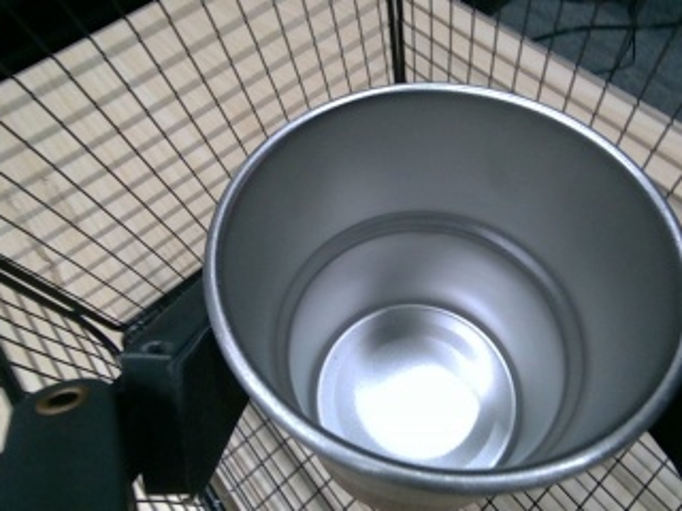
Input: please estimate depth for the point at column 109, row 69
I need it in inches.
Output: about 14.7 in
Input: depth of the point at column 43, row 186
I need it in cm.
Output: about 32.2 cm
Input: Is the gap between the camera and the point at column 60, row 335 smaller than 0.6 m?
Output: yep
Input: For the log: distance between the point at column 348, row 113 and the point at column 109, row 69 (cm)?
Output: about 35.9 cm
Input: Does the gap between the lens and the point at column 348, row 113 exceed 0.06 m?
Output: yep
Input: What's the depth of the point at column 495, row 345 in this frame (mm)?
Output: about 117 mm
